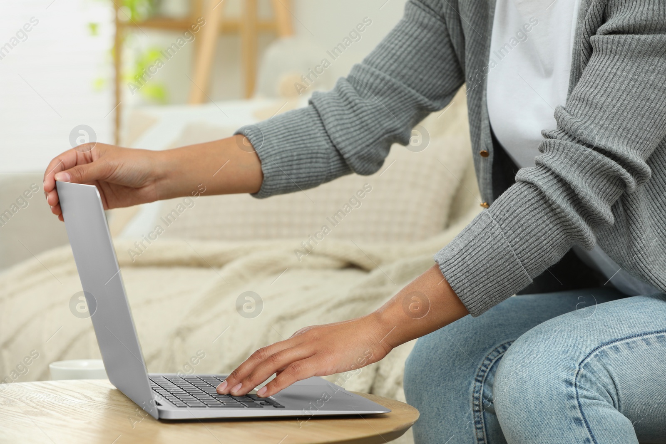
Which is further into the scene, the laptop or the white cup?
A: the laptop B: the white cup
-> B
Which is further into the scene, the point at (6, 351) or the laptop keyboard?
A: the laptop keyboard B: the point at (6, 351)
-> B
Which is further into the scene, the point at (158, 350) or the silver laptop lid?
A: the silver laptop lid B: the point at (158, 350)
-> B
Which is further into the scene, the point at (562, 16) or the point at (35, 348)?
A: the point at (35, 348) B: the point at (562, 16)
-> A
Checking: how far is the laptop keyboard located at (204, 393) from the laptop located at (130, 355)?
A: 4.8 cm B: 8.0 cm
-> B
